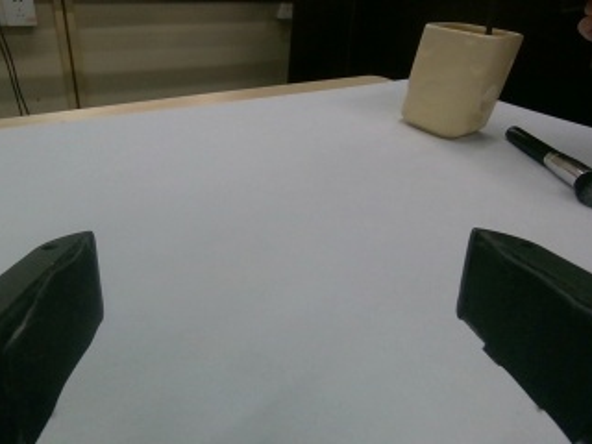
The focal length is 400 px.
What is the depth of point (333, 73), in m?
1.531
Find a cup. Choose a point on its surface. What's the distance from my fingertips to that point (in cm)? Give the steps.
Where the fingertips would meet: pixel (275, 249), depth ≈ 11.4 cm
Cup: pixel (459, 78), depth ≈ 41.3 cm
Ahead = object depth − fingertip depth = 41.3 − 11.4 = 29.9 cm
Right of the fingertips ≈ 21.7 cm
Down from the fingertips ≈ -15.7 cm
Total distance = √(ahead² + right² + down²) = √(29.9² + 21.7² + (-15.7)²) = 40.1 cm
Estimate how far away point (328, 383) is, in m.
0.181
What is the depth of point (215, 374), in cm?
18.0
